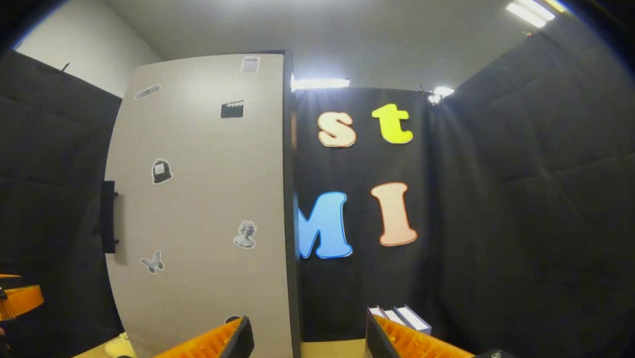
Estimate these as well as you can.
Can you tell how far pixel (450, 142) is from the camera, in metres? 1.021 metres
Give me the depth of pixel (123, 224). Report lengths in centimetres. 32.6 centimetres
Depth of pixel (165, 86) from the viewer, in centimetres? 42.0 centimetres
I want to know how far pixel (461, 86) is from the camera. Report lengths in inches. 39.1 inches
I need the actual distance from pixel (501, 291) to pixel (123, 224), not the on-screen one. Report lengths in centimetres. 109.8 centimetres
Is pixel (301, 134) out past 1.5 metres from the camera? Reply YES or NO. NO
